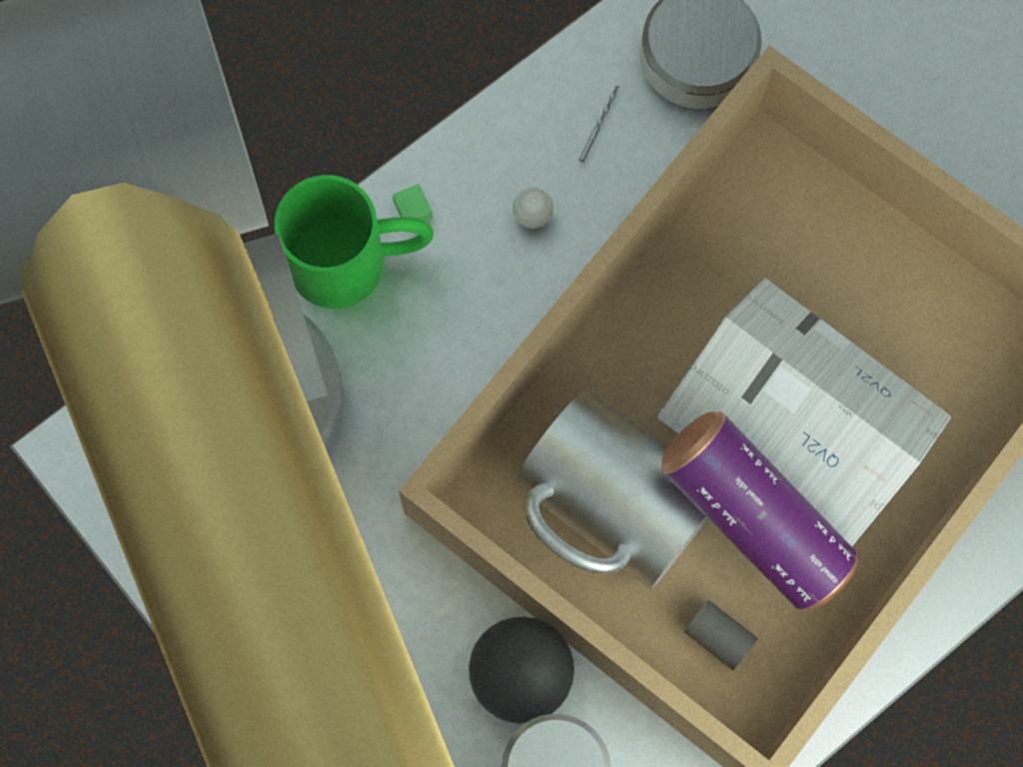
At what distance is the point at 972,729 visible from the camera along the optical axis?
1.980 meters

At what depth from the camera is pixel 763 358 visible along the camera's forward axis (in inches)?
47.56

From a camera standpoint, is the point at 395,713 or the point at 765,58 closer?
the point at 395,713

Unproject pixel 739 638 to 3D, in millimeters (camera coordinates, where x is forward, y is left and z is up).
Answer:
(1246, -149, -167)

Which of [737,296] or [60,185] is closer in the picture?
[60,185]

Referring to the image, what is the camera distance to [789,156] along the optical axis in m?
1.363

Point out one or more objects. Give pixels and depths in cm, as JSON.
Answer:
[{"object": "can", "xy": [698, 49], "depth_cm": 134.9}, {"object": "ball", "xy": [520, 669], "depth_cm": 120.1}]

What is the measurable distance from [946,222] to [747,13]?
0.206m

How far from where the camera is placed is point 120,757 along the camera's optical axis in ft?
6.443

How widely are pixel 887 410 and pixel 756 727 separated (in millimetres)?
228

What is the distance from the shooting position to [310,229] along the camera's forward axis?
52.90 inches

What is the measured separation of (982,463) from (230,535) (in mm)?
779

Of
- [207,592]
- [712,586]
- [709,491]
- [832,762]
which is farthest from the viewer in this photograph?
[832,762]

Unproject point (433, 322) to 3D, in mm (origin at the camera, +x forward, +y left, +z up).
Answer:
(1331, 55, 43)

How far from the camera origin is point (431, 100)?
2156 mm

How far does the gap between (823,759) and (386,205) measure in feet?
1.597

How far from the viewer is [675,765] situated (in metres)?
1.254

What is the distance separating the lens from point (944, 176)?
128.3 centimetres
